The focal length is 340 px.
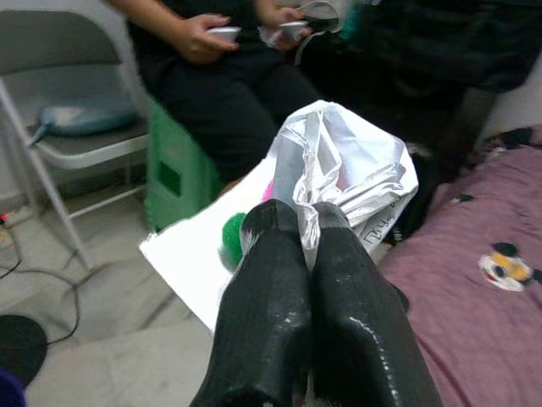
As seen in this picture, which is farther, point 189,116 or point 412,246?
point 189,116

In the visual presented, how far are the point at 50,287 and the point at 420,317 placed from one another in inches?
40.12

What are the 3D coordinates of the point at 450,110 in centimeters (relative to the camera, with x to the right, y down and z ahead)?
(49.0, -23.9, 93.8)

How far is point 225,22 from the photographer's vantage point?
76.4cm

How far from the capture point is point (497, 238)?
0.685m

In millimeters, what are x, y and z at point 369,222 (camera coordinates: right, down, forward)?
(33, 8, 115)

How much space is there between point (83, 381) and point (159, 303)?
0.261 m

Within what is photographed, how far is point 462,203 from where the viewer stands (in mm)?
793

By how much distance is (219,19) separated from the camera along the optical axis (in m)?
0.753

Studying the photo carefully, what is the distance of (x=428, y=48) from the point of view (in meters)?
0.905

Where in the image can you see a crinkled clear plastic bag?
[346,170]

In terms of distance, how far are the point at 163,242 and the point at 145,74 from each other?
2.835 feet

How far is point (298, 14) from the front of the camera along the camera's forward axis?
0.884 meters

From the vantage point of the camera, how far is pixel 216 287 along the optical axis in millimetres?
111

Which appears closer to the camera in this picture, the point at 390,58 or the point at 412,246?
the point at 412,246

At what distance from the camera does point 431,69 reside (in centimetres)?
91.2

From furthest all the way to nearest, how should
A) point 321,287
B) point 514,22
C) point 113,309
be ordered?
point 113,309
point 514,22
point 321,287

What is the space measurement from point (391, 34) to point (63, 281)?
3.950 feet
